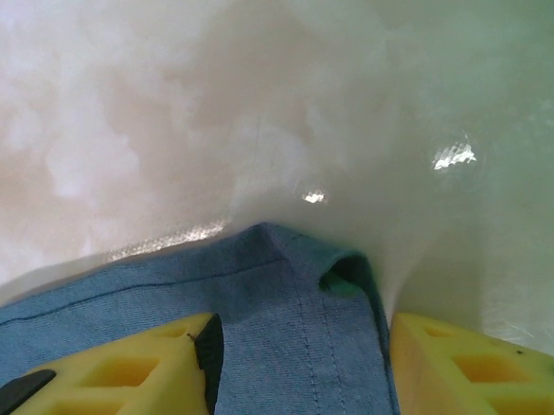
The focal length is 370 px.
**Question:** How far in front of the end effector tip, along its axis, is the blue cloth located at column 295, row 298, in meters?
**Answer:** 0.006

